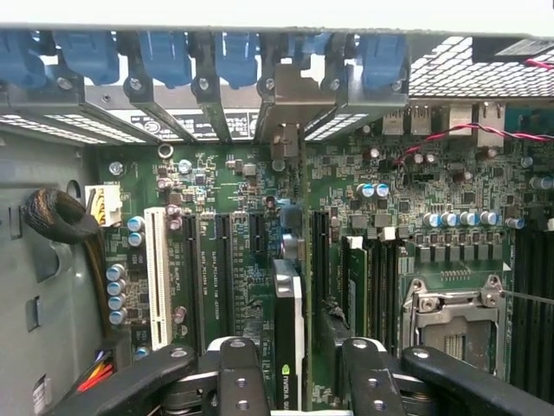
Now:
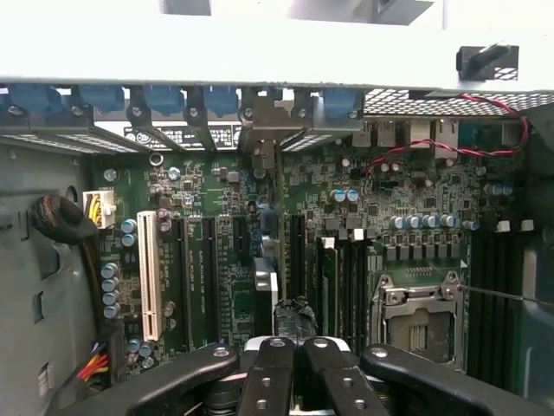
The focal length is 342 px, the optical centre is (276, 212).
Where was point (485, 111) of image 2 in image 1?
[539, 91]
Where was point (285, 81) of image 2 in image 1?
[322, 26]
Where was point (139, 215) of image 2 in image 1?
[147, 212]
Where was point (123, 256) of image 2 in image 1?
[130, 256]
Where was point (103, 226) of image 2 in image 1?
[107, 224]
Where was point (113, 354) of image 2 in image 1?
[119, 364]
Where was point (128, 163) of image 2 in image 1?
[135, 155]
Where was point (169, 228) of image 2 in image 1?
[179, 226]
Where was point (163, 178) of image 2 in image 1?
[173, 171]
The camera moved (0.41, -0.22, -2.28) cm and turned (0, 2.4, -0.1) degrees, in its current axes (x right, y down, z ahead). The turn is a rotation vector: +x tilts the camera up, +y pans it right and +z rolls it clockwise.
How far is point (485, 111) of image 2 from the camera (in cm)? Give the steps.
Same point in image 1: (539, 91)
Lens distortion: small
Without the rotation = (539, 91) rotated by (0, -2.4, 0.1) degrees = (517, 95)
Shift in x = 517 − 485 = 32 px
Pixels from centre = 517 − 276 = 241 px
Depth = (focal length × move right − pixels from centre × move ahead) / shift = (342 × 0.41 − 241 × (-2.28)) / 32 = (140.22 − (-549.48)) / 32 = 689.7 / 32 = 21.6 cm
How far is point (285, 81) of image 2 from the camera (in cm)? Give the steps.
Same point in image 1: (322, 26)
Lens distortion: small
Without the rotation = (322, 26) rotated by (0, -2.4, 0.1) degrees = (308, 27)
Shift in y = 27 − 81 = -54 px
Pixels from centre = 27 − 212 = -185 px
Depth = (focal length × move down − pixels from centre × move ahead) / shift = (342 × (-0.22) − (-185) × (-2.28)) / (-54) = (-75.24 − 421.8) / (-54) = -497.04 / (-54) = 9.2 cm
